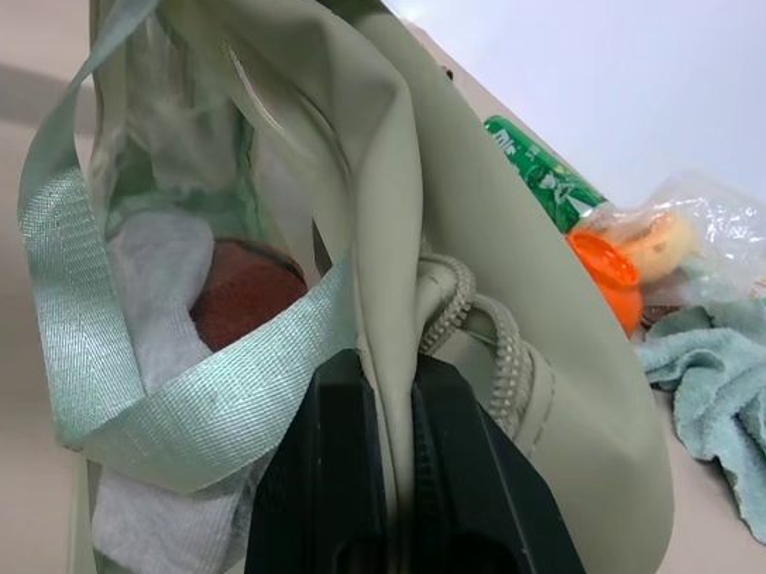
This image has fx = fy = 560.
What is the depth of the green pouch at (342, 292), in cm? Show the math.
True size ≈ 11.9 cm
Edge pixels: (42, 327), (578, 265)
Apparent size = √((578 − 42)² + (327 − 265)²) = 540 px
Distance = focal length × true size ÷ apparent size = 560 × 11.9 ÷ 540 = 12.3 cm
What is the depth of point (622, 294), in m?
0.380
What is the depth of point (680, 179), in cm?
43.7
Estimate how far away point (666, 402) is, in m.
0.381
